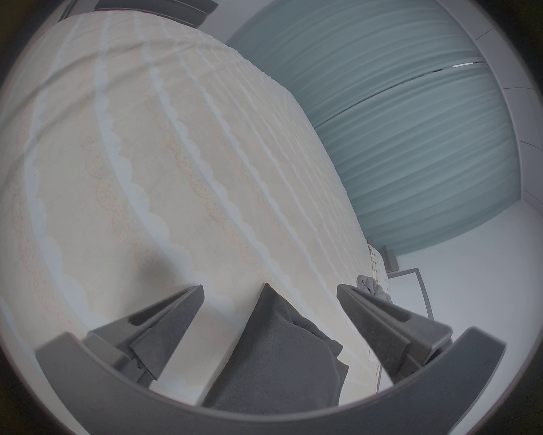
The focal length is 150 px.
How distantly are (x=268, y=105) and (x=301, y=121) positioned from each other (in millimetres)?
423

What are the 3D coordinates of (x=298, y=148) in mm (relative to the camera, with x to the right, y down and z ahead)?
(82, -210, 416)

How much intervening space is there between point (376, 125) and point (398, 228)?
3.494 ft

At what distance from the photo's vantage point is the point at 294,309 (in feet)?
0.550

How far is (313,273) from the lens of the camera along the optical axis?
249 millimetres

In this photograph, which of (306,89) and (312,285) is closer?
(312,285)

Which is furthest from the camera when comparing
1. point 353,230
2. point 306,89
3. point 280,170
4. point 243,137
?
point 306,89

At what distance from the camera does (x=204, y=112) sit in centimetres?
16.5

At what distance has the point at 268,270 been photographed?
16.9 cm

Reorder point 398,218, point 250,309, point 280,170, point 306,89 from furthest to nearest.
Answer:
point 398,218 > point 306,89 > point 280,170 > point 250,309

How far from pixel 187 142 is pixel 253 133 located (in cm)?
14.4

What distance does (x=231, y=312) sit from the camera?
11.7 cm

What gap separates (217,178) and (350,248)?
22.29 inches

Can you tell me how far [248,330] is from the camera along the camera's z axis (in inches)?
4.61

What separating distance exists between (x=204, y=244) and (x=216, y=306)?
5.4cm

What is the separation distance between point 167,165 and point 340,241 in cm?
48.8

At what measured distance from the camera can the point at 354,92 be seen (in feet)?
2.956

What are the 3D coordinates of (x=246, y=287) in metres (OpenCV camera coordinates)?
(-0.025, 0.071, 0.138)

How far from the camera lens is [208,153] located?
6.07 inches

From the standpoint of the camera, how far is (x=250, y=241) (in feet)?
0.535

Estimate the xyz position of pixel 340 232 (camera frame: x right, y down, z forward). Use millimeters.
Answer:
(246, 53, 487)

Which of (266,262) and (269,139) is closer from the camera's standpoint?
(266,262)

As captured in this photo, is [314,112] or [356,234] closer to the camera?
[356,234]
